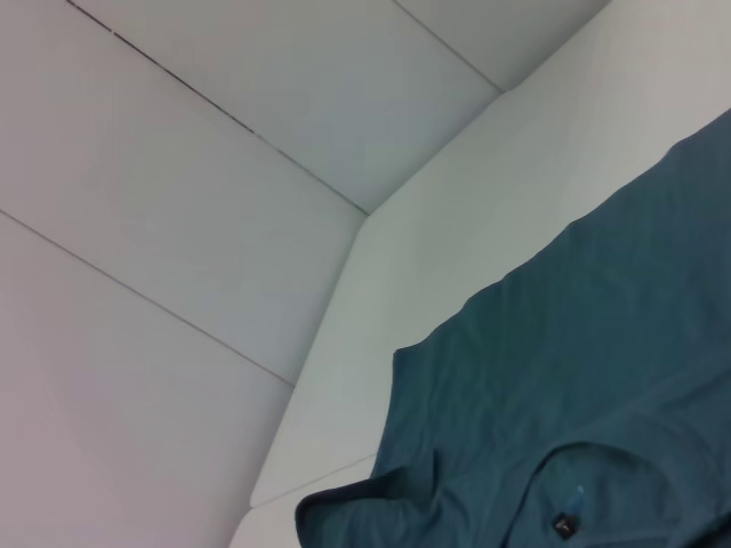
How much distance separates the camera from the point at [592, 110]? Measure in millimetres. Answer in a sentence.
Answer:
The camera is 756 mm from the point at [592, 110].
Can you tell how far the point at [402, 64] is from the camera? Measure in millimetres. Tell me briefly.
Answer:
1064 mm or so.
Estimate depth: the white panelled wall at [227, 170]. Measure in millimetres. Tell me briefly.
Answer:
1215 mm, roughly.
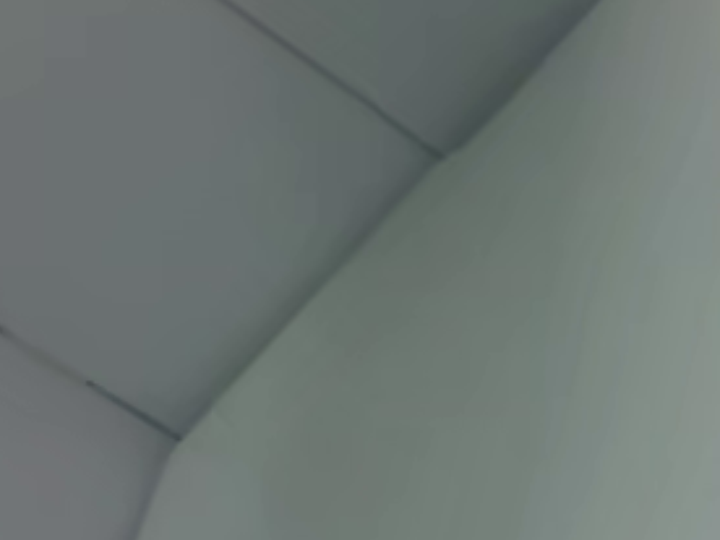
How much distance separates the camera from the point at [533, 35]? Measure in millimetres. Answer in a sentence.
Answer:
The camera is 1045 mm from the point at [533, 35].
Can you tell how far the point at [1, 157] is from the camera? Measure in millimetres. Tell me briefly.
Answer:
1190 mm or so.
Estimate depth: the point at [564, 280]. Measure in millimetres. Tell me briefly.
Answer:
783 mm, roughly.
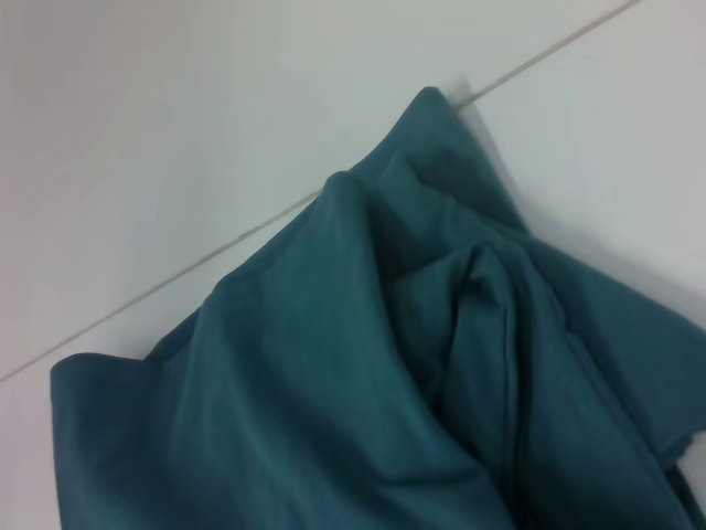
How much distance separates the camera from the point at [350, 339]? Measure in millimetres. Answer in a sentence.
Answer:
The camera is 275 mm from the point at [350, 339].
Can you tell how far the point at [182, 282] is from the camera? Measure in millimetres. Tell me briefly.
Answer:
405 mm or so.
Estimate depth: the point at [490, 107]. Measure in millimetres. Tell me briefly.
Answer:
297 mm, roughly.
